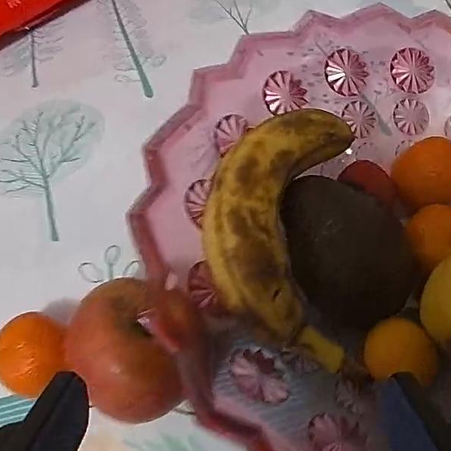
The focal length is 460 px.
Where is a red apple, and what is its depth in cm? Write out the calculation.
Location: (118, 351)
Edges: (99, 285), (138, 422)
Span in pixels = √((138 − 99)² + (422 − 285)²) = 142 px
Actual span ≈ 6.3 cm
Distance = focal length × actual span ÷ span in pixels = 460 × 6.3 ÷ 142 = 20.4 cm
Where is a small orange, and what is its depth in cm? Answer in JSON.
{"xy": [28, 355], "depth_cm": 20.9}
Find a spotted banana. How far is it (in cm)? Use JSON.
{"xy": [246, 216], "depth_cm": 19.4}
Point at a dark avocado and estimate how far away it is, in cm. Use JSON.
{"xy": [345, 253], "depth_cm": 19.8}
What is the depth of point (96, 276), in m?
0.263
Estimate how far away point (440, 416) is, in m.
0.090
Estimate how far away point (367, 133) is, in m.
0.265
